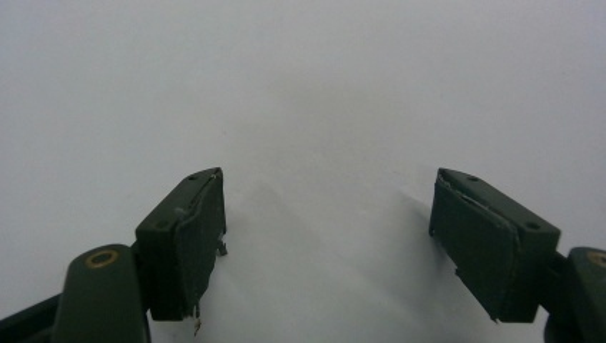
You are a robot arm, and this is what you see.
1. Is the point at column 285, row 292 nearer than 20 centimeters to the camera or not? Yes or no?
Yes
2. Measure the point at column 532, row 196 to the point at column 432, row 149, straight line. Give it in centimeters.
4.0 centimeters
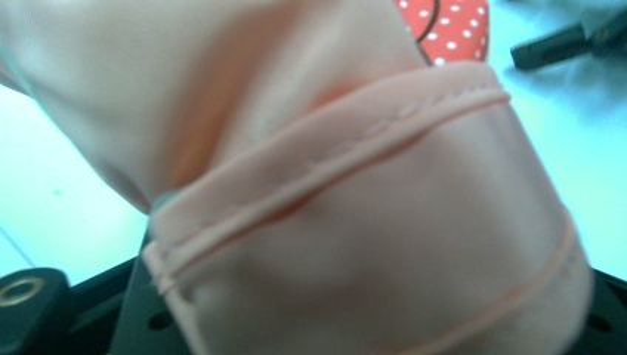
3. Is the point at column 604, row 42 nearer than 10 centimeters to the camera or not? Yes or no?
No
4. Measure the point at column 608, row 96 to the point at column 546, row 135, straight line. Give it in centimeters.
6.7 centimeters
